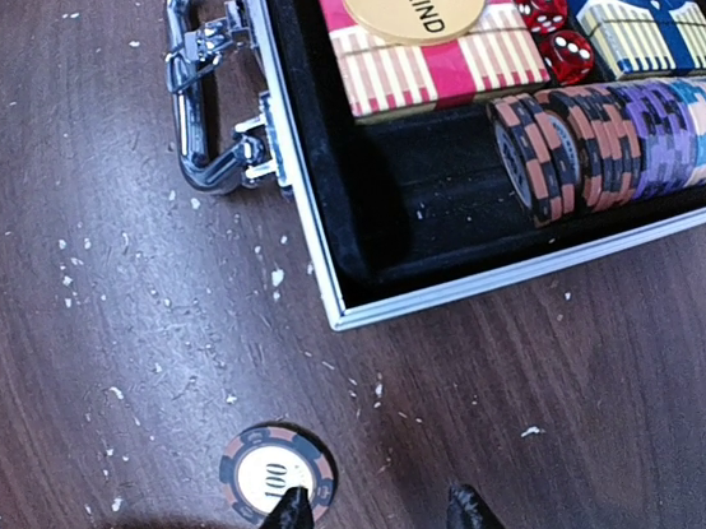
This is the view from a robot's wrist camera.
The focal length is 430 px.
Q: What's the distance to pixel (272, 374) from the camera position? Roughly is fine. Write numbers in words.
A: One hundred thirty-nine millimetres
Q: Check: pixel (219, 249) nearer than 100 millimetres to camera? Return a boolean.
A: False
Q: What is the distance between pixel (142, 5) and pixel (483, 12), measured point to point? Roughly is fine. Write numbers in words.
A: One hundred forty-seven millimetres
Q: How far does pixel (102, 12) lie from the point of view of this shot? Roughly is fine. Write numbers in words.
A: One hundred fifty-seven millimetres
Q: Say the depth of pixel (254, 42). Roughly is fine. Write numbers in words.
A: One hundred nineteen millimetres
